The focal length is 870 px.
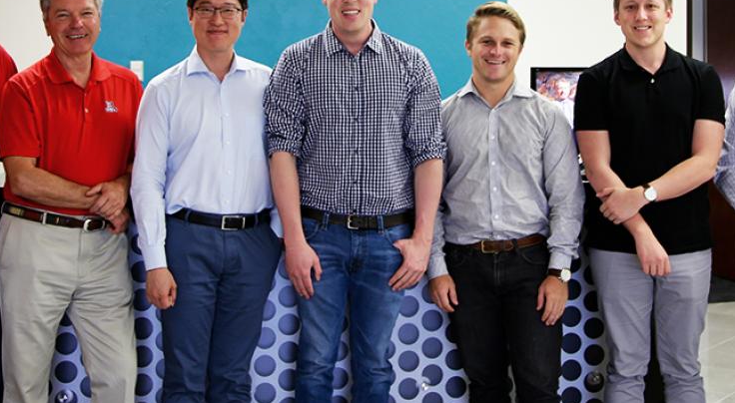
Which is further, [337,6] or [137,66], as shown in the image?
[137,66]

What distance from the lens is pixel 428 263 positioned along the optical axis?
2773mm

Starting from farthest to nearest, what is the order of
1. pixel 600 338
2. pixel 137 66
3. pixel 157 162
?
pixel 137 66 > pixel 600 338 > pixel 157 162

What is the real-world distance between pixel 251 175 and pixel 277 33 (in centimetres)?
328

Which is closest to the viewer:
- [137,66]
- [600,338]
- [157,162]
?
[157,162]

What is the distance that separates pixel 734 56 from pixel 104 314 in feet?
19.9

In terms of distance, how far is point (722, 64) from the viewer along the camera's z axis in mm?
7161

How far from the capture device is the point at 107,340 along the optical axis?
2.67 meters

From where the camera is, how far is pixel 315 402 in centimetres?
271

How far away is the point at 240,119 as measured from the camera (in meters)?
2.66

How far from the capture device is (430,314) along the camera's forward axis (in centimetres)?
297

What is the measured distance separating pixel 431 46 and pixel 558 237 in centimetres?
339

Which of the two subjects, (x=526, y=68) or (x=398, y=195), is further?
(x=526, y=68)

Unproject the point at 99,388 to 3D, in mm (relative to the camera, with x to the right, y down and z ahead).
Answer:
(-823, 574, 2680)

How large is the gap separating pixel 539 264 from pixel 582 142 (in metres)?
0.42

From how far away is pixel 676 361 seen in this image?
2.76 metres

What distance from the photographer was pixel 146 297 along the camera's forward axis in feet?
9.44

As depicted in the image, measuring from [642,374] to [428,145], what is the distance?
1008mm

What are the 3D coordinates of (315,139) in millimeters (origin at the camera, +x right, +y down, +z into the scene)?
(-161, -192, 2655)

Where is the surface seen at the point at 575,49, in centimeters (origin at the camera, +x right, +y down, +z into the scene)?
(147, -108, 609)

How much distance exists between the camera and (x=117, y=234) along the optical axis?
2678 mm

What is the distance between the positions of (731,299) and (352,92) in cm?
500

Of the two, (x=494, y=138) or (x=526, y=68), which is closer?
(x=494, y=138)
